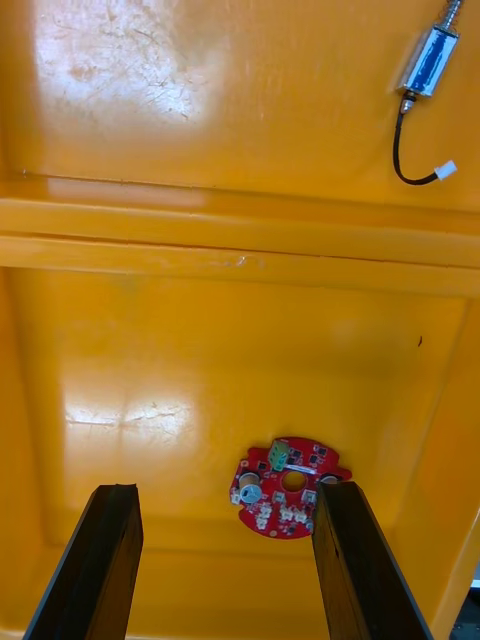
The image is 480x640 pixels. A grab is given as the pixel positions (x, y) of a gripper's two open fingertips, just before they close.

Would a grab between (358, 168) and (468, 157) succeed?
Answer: Yes

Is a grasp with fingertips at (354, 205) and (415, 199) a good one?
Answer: No

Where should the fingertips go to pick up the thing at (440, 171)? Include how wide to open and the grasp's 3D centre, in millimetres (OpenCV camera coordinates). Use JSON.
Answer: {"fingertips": [[381, 165], [445, 159]], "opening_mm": 34, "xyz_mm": [98, -79, 209]}

